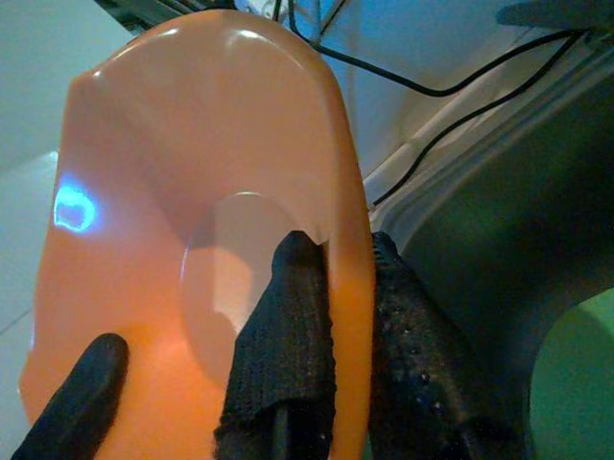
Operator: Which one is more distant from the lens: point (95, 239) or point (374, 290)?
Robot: Point (95, 239) sits farther back.
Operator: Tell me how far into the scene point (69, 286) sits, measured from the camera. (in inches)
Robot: That's 7.8 in.
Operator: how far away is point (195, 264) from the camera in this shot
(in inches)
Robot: Its depth is about 7.5 in.
